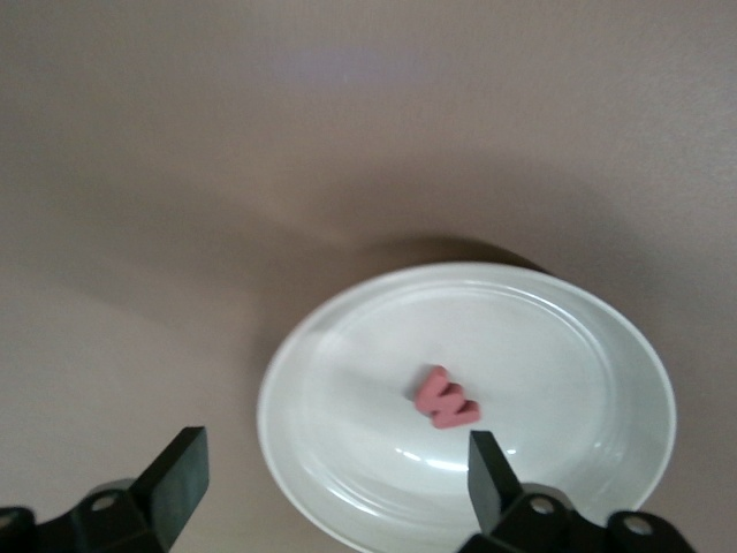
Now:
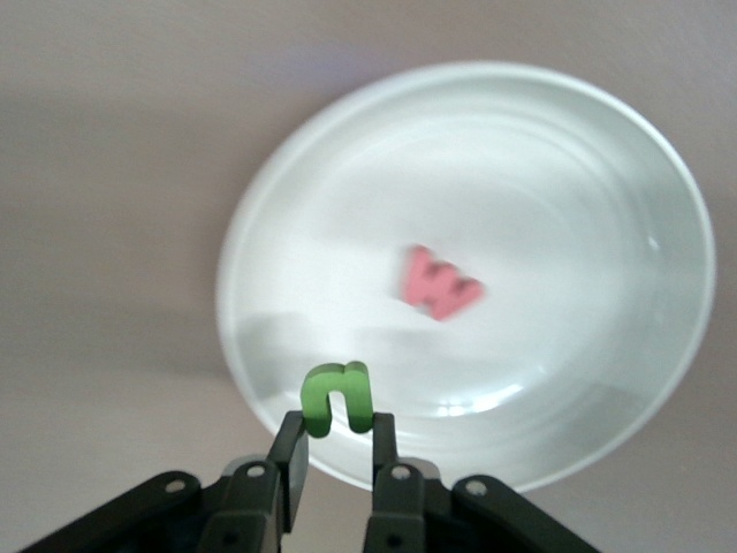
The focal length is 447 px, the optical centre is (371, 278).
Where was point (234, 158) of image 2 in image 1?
[306, 259]
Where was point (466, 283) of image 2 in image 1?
[468, 405]
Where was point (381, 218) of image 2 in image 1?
[415, 340]
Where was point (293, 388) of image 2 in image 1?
[298, 447]
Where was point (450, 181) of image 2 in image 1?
[481, 328]
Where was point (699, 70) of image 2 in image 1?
[704, 299]
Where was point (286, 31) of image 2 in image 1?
[382, 179]
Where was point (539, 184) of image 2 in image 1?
[552, 350]
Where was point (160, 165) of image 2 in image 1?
[242, 246]
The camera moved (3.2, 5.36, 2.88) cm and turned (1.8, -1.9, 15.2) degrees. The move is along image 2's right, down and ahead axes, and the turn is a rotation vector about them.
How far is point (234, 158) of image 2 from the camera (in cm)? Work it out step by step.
Same point in image 1: (306, 259)
Lens distortion: small
Without the rotation = (306, 259) rotated by (-1.8, 1.9, -15.2) degrees = (320, 289)
Shift in y = 289 - 158 = 131 px
Pixels from centre = 289 - 278 = 11 px
Depth = (focal length * move down - pixels from centre * move ahead) / shift = (447 * 5.36 - 11 * 2.88) / 131 = (2395.92 - 31.68) / 131 = 2364.24 / 131 = 18.0 cm
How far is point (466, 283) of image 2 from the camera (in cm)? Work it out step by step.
Same point in image 1: (468, 405)
Lens distortion: small
Without the rotation = (468, 405) rotated by (-1.8, 1.9, -15.2) degrees = (517, 389)
Shift in y = 389 - 283 = 106 px
Pixels from centre = 389 - 278 = 111 px
Depth = (focal length * move down - pixels from centre * move ahead) / shift = (447 * 5.36 - 111 * 2.88) / 106 = (2395.92 - 319.68) / 106 = 2076.24 / 106 = 19.6 cm
